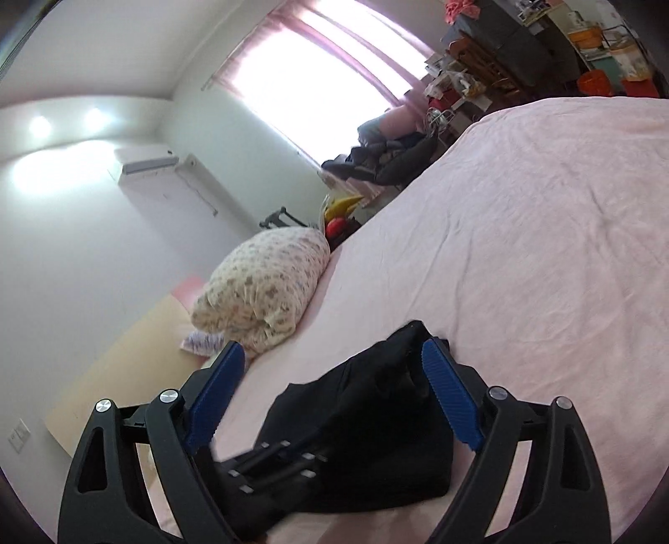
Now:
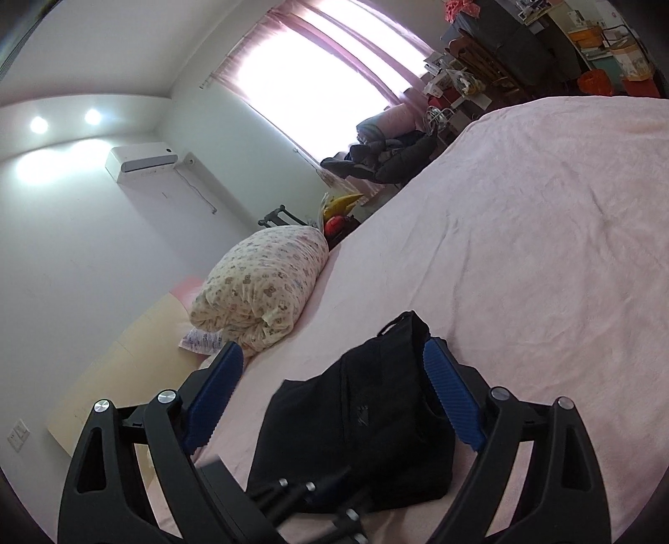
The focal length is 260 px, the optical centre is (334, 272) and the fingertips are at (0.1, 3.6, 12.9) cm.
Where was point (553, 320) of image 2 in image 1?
[554, 316]
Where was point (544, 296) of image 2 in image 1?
[545, 292]
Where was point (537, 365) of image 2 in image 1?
[539, 362]
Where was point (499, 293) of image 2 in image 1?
[500, 290]
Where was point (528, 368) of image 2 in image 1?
[530, 365]
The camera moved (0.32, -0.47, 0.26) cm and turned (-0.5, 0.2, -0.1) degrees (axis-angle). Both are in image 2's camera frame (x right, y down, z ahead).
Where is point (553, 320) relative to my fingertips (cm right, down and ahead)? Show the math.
In image 1: (554, 316)
Lens distortion: too large to triangulate
Depth ~ 17.9 cm
Right of the camera ~ 21.1 cm
Down from the camera ~ 4.6 cm
From the fingertips = (right, down, depth) - fingertips = (21.1, 4.6, 17.9) - (0.1, 3.6, 12.9) = (21.0, 1.0, 5.0) cm
Would the fingertips close on that exact spot? no
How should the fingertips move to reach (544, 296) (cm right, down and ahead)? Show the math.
In image 1: (545, 292)
Lens distortion: too large to triangulate
Depth ~ 20.8 cm
Right of the camera ~ 22.4 cm
Down from the camera ~ 2.5 cm
From the fingertips = (right, down, depth) - fingertips = (22.4, 2.5, 20.8) - (0.1, 3.6, 12.9) = (22.3, -1.1, 7.9) cm
Would the fingertips close on that exact spot? no
